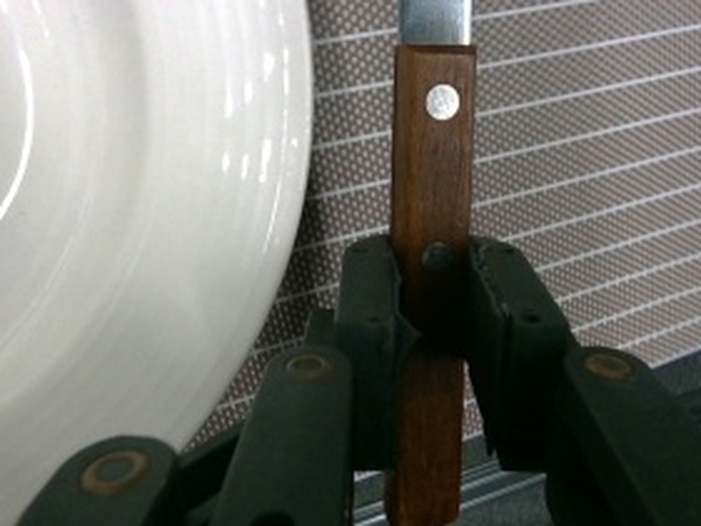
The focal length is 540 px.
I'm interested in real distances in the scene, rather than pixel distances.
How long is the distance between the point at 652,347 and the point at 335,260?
0.123 metres

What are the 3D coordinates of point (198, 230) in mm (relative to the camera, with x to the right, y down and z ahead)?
(-30, -7, 109)

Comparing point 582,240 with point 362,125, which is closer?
point 362,125

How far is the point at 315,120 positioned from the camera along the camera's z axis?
0.138 meters

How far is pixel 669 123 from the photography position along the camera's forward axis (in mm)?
165

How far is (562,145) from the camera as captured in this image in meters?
0.158

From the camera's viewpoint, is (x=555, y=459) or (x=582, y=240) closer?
(x=555, y=459)

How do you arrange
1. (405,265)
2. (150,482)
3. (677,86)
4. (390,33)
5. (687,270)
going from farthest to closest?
(687,270) > (677,86) > (390,33) > (405,265) > (150,482)

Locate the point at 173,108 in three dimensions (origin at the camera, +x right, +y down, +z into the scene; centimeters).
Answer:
(-3.4, -3.0, 10.5)

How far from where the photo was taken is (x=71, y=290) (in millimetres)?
116

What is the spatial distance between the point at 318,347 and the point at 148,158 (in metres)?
0.058

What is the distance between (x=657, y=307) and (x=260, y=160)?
0.500 feet

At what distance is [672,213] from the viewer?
17.5 centimetres

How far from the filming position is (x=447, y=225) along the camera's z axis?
0.302ft

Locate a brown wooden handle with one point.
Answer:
[432, 148]

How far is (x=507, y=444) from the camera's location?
0.251ft

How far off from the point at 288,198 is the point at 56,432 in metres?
0.066

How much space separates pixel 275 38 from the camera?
100 millimetres
